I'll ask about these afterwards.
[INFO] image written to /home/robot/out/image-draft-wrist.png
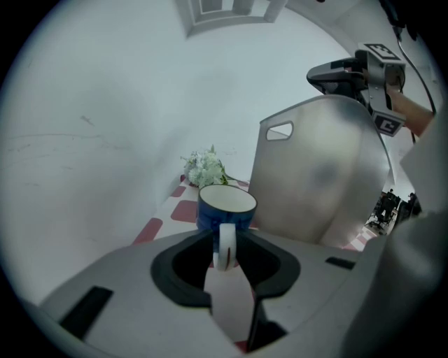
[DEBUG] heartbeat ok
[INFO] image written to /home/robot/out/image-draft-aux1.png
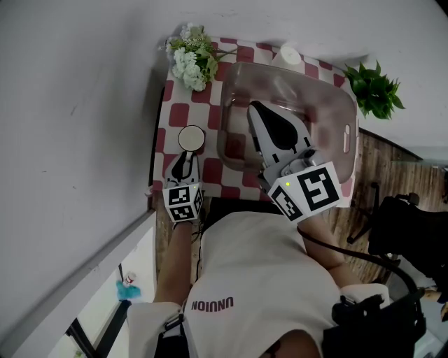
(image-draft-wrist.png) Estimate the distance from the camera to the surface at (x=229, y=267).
Somewhere near 87 mm.

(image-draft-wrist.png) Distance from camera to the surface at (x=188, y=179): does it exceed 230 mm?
yes

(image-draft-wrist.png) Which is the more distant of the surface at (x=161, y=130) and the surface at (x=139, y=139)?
The farther one is the surface at (x=161, y=130).

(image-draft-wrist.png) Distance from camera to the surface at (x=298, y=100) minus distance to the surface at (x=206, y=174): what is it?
Roughly 130 mm.

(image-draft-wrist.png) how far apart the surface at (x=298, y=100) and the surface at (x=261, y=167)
About 609 mm apart.

